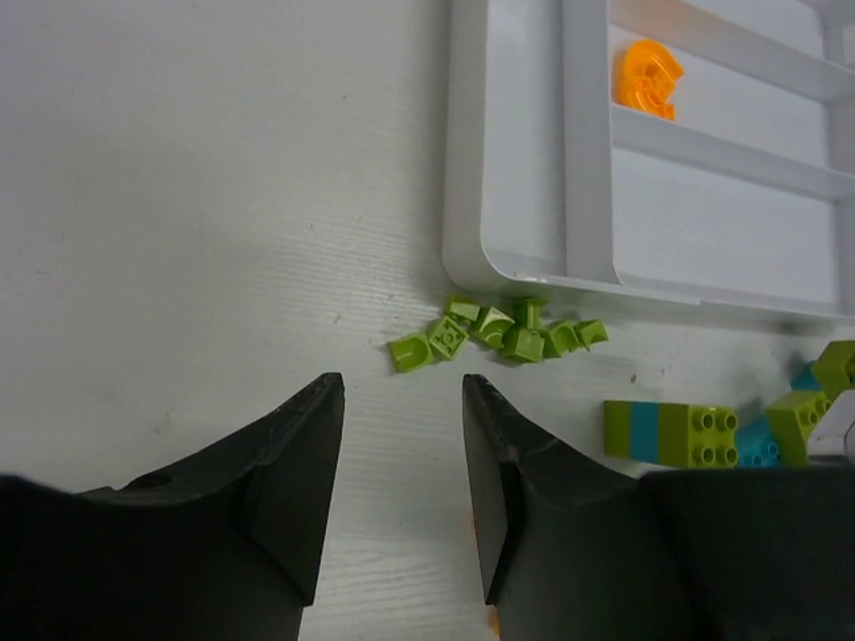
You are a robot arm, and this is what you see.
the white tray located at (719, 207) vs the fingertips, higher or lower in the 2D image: higher
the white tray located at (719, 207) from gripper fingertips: 29.8 centimeters
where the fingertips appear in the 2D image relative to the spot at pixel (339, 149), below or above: below
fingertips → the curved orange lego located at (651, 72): 29.0 centimeters
